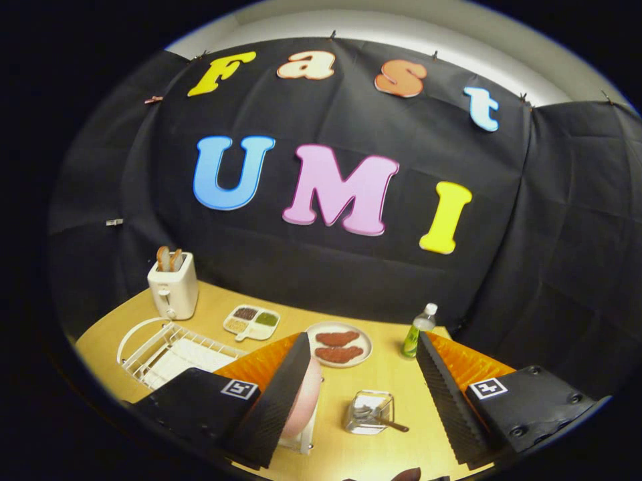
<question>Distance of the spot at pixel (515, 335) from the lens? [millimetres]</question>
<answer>513</answer>
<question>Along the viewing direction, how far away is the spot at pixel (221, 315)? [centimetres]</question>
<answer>57.9</answer>
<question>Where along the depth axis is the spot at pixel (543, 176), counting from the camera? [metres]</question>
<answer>0.507</answer>
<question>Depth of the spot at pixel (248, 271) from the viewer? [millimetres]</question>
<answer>763</answer>
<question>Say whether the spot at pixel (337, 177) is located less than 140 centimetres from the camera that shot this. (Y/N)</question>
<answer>Y.</answer>
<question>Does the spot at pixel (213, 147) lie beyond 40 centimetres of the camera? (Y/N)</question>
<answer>Y.</answer>
